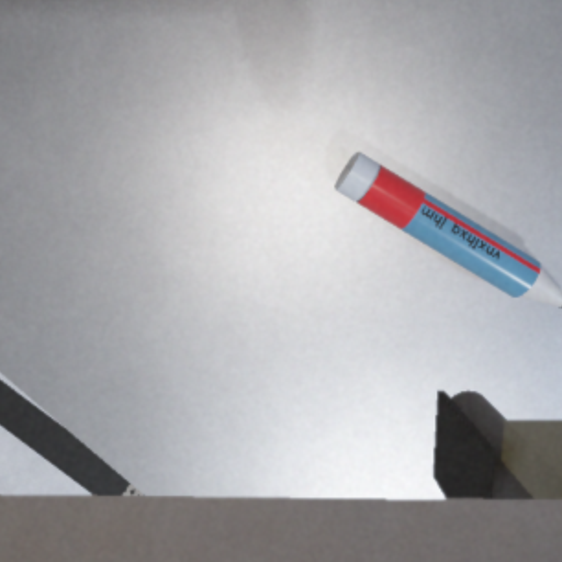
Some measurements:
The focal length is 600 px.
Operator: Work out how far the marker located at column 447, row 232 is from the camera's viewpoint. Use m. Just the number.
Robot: 0.233
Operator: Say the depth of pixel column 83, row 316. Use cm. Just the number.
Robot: 24.9
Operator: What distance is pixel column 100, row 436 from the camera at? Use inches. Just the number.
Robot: 10.2
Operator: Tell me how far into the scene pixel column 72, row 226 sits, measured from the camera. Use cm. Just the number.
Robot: 24.3
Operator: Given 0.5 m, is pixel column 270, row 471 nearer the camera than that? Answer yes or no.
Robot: Yes
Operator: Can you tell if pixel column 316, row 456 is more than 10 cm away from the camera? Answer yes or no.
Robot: Yes
